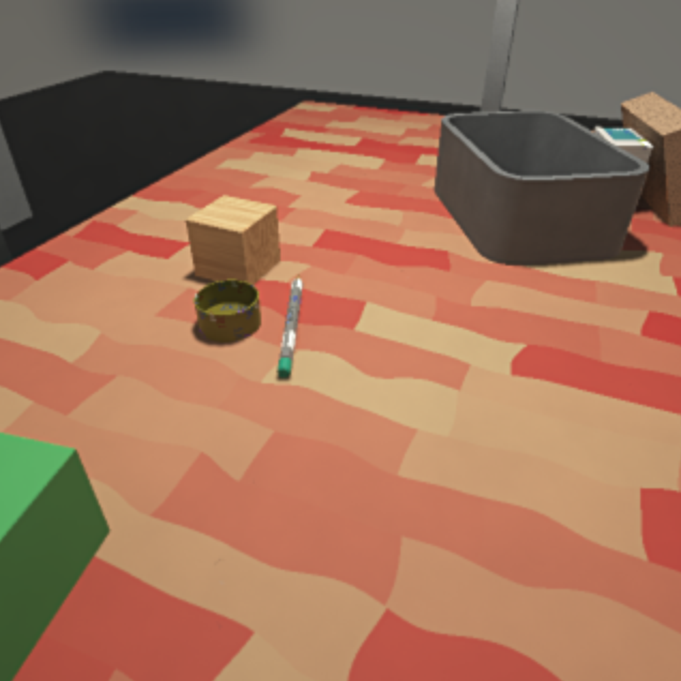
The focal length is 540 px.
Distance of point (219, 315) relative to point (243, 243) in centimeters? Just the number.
6.8

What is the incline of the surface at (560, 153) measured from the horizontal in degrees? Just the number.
90

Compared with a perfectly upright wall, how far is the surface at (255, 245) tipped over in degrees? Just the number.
0

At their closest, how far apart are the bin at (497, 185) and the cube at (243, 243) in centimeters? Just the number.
16.8

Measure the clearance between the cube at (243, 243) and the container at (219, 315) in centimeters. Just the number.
2.2

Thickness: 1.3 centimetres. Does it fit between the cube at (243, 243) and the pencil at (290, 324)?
Yep.

